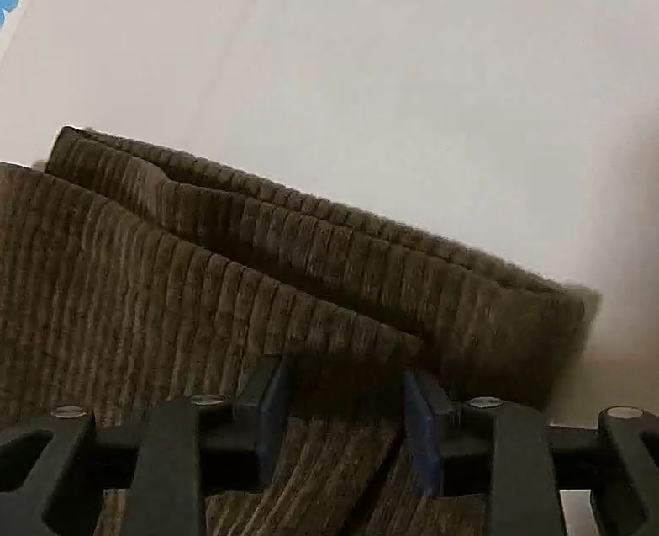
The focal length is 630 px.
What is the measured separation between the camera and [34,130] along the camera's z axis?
298 millimetres

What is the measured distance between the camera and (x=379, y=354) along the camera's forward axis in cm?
14.6

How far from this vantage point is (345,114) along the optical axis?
0.702 ft

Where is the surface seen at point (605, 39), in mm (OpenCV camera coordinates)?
(88, -72, 177)

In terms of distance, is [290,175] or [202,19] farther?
[202,19]

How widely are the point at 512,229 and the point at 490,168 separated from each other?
2.1 centimetres

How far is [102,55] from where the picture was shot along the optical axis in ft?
0.937

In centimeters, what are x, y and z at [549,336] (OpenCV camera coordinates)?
(5.4, 1.7, 14.9)

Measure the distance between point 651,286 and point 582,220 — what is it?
0.028 m

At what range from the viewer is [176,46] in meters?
0.261

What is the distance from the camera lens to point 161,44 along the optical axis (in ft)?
0.874

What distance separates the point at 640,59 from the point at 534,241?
6.8 centimetres

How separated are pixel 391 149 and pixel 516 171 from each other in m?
0.043

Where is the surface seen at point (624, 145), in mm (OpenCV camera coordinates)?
(87, -35, 168)

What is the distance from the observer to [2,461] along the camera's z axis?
0.078 m

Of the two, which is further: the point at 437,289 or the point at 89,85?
the point at 89,85

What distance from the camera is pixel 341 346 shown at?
14.7 cm

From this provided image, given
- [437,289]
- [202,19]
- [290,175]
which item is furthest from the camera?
[202,19]

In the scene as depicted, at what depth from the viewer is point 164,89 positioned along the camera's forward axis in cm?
25.8

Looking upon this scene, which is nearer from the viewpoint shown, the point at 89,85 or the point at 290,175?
the point at 290,175

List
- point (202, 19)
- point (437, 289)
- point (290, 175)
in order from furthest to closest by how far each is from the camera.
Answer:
point (202, 19)
point (290, 175)
point (437, 289)

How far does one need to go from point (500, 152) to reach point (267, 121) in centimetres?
8.9

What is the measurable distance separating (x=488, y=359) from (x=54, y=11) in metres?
0.314
